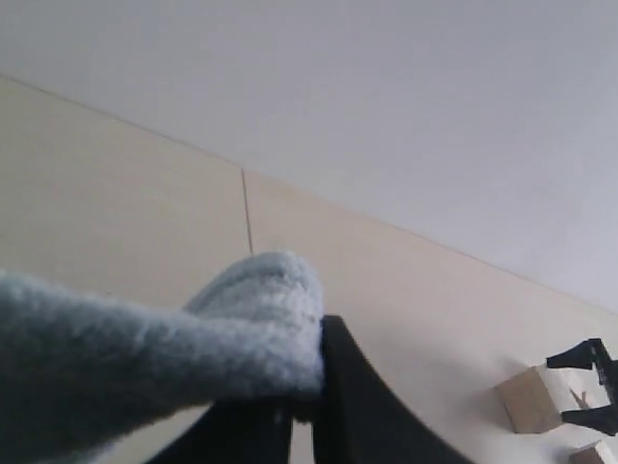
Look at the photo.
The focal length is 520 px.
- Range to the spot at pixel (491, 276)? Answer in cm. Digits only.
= 112.1
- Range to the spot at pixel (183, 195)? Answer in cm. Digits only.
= 71.0
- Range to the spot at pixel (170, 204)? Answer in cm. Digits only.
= 68.6
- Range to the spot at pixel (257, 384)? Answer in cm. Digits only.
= 8.7
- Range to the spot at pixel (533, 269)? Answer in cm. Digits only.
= 119.5
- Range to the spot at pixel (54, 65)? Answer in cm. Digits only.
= 64.9
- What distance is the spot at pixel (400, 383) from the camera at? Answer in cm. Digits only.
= 75.1
